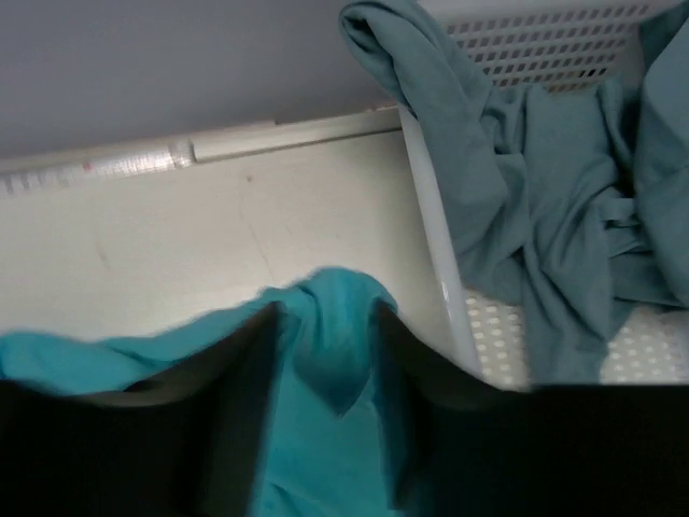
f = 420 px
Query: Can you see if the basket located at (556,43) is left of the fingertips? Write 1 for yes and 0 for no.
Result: 0
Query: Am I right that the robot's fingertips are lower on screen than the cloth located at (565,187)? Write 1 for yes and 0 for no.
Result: 1.
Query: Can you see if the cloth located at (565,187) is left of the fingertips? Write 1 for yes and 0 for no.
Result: 0
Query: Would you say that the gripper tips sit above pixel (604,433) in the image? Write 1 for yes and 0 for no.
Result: 1.
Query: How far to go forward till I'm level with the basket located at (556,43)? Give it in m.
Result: 0.256 meters.
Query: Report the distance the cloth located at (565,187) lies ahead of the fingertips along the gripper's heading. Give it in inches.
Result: 5.9 inches.
